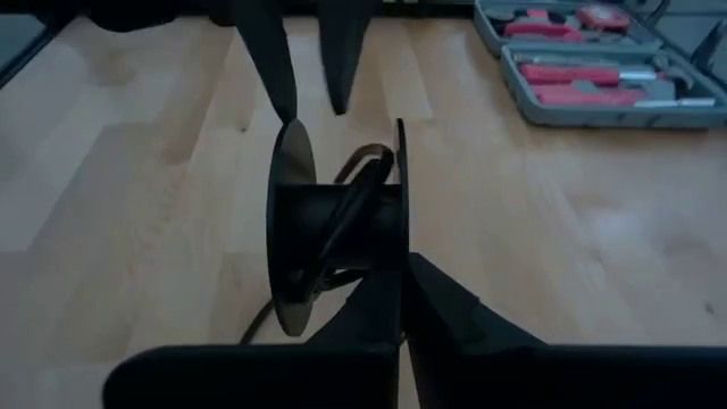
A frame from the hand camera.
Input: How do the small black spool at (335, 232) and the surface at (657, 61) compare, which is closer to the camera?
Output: small black spool at (335, 232)
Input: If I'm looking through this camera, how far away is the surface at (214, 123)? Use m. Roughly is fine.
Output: 0.33
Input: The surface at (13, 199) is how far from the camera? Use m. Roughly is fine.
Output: 0.27
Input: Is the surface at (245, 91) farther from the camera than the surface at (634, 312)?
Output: yes
